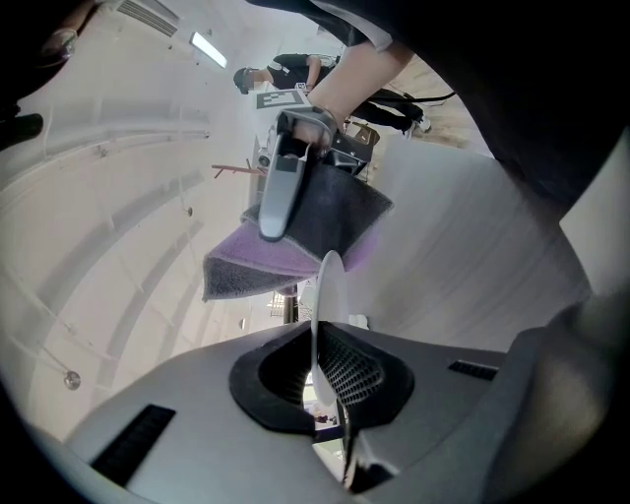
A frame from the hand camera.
### Which is the more distant of the surface at (209,317) and the surface at (231,323)?
A: the surface at (209,317) B: the surface at (231,323)
B

### Looking at this photo, would you say the surface at (191,245) is nearer to the camera than the cloth seen at (294,244)?
A: No B: Yes
A

### Give me the depth of the surface at (381,185).
A: 0.4 meters B: 0.2 meters C: 0.6 meters
C

### How far is the surface at (250,189) beyond the surface at (318,188) as seen from the camera?
A: 7.7 meters B: 4.1 meters
B

### So how far is the cloth seen at (294,244) from the surface at (198,154)?
A: 4.9 meters B: 2.6 meters
A

### What's the distance to the surface at (198,154) from the camera position?
A: 5.8 meters B: 1.5 meters C: 2.9 meters
C

